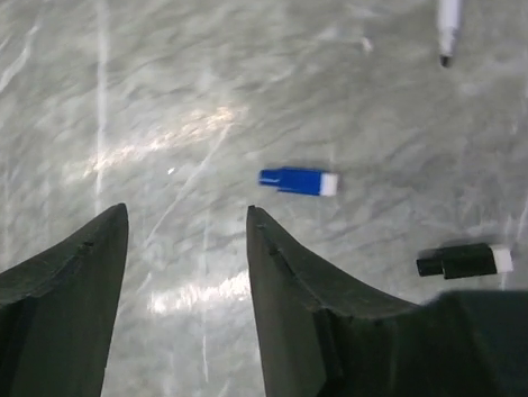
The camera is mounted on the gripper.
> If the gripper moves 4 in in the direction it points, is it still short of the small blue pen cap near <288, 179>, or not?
no
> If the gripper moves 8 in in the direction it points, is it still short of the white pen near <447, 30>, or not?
no
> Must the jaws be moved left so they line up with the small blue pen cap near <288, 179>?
no
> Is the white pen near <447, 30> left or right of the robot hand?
right
